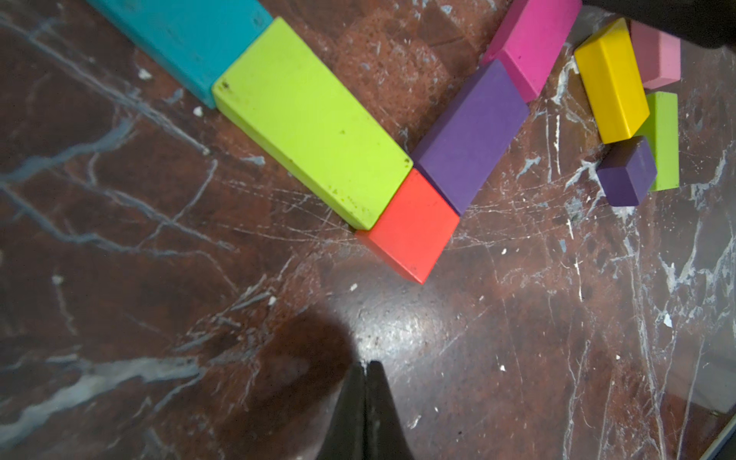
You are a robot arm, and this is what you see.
Operator: How far is the pink block located at 656,56 from me, looking through this camera? Tell me briefly.
Robot: Somewhere near 168 millimeters.
Operator: How far is the magenta block located at 533,39 from me, looking through this camera? Tell me briefly.
Robot: Somewhere near 118 millimeters.
Operator: How far is the teal block located at 186,39 from me, looking through this camera? Tell me briefly.
Robot: Somewhere near 66 millimeters.
